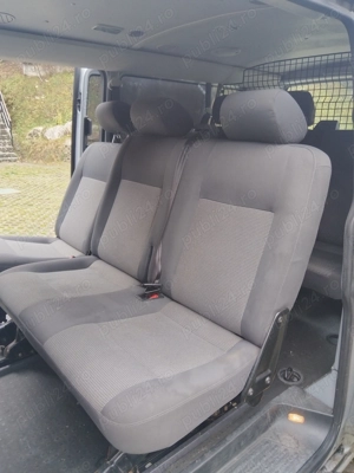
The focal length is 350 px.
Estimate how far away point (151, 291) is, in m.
1.276
